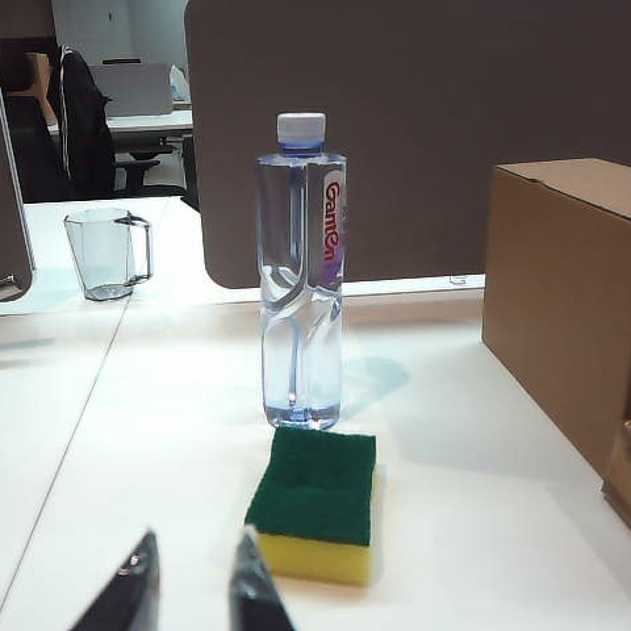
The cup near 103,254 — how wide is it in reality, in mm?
approx. 100 mm
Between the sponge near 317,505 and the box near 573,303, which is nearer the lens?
the sponge
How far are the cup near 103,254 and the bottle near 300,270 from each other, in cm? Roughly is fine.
approx. 39 cm
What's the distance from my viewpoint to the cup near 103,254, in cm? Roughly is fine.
approx. 73 cm
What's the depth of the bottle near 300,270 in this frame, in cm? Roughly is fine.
approx. 41 cm
